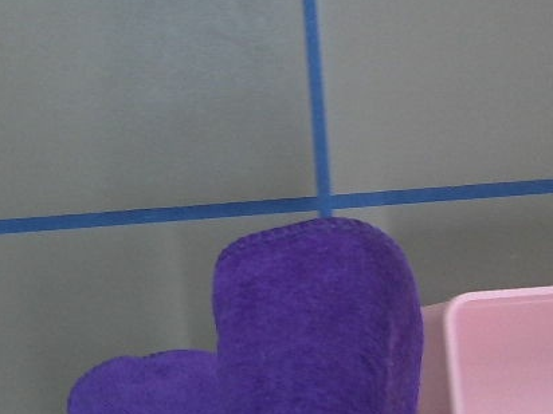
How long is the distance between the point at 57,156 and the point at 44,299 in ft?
0.33

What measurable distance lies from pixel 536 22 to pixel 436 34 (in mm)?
73

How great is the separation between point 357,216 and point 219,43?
157 mm

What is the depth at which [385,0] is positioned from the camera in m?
0.46

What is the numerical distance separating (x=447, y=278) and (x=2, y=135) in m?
0.32

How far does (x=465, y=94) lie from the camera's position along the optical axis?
0.45 meters

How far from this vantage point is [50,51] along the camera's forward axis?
433 millimetres

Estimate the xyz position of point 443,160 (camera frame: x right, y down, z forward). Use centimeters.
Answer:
(11.6, -3.3, 44.3)

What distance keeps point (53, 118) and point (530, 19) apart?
1.140 feet

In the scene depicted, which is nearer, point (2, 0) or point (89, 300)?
point (89, 300)

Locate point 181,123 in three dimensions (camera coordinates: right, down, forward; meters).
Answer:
(-0.066, -0.058, 0.433)

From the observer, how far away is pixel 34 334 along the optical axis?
0.40 meters

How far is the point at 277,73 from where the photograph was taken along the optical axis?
443mm

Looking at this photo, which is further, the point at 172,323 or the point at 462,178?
the point at 462,178

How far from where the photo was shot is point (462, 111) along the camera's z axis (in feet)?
1.47

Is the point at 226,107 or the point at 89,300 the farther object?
the point at 226,107

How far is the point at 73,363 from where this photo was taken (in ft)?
1.32

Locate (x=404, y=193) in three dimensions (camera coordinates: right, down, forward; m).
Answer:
(0.088, -0.009, 0.437)

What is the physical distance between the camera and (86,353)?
1.328 ft

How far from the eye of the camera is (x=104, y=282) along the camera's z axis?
0.41 m

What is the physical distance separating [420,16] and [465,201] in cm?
13.6
